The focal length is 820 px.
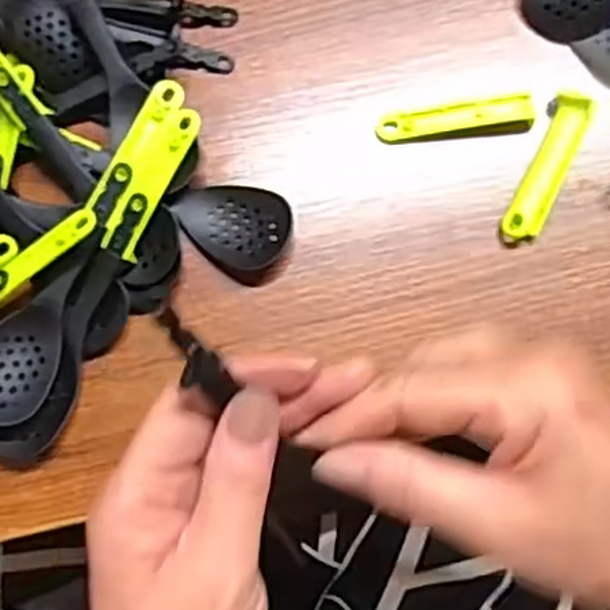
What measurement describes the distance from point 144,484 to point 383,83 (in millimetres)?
241

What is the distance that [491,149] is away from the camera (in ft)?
1.334

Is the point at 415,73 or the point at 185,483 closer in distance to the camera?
the point at 185,483

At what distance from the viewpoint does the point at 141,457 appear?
0.272 meters

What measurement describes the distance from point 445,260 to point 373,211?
4.2 cm

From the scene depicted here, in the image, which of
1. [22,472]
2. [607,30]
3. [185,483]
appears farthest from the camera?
[607,30]

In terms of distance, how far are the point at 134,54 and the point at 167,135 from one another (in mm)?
47

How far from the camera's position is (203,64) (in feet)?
1.338

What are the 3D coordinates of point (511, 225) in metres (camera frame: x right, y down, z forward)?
(0.097, -0.038, 0.390)

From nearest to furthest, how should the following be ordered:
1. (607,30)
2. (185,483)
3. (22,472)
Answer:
(185,483), (22,472), (607,30)

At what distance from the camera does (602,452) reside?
262mm

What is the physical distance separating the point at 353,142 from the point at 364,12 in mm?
72

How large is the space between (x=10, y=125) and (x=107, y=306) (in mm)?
101

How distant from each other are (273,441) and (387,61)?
223 mm

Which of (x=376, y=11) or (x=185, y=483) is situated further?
(x=376, y=11)

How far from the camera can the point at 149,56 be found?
15.59 inches

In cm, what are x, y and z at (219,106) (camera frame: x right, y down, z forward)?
(-4.2, -9.8, 40.2)

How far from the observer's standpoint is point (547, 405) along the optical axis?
0.863 feet

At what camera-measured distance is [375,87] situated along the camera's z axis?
0.413 metres

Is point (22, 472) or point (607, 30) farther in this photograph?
point (607, 30)

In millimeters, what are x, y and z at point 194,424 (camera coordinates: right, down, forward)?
(-38, 41, 280)

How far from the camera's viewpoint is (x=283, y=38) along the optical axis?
1.371ft

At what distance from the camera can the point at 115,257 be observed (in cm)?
37.7
